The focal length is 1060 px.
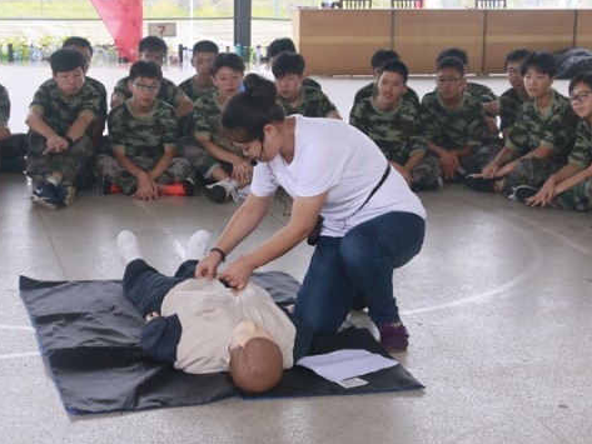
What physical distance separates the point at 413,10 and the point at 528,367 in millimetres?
10931

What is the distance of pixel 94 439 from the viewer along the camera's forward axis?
3147 millimetres

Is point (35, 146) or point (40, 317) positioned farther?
point (35, 146)

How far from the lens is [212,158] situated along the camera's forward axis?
262 inches

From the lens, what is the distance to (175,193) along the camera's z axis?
21.5 ft

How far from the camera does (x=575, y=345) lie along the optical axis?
4.06 m

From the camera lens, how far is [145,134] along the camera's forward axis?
6.57m

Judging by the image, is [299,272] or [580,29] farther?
[580,29]

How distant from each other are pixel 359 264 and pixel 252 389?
69 centimetres

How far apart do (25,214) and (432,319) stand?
107 inches

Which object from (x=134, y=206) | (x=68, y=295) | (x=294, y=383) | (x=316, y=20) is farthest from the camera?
(x=316, y=20)

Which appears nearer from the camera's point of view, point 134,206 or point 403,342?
point 403,342

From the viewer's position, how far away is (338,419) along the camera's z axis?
3.34 meters

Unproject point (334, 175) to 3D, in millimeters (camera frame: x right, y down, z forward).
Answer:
(135, -162, 3721)

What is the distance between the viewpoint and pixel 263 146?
3590 mm

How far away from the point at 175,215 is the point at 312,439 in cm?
304

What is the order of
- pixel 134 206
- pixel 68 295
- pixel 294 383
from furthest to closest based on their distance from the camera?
pixel 134 206 > pixel 68 295 > pixel 294 383

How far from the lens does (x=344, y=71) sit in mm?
14123

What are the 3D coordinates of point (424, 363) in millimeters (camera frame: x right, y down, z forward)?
(467, 513, 3861)

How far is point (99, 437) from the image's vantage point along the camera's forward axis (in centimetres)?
317

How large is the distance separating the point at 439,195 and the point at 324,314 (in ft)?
9.48

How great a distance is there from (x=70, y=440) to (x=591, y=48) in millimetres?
12930

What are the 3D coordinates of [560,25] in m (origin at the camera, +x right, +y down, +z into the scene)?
(3.63, -2.70, 14.76)
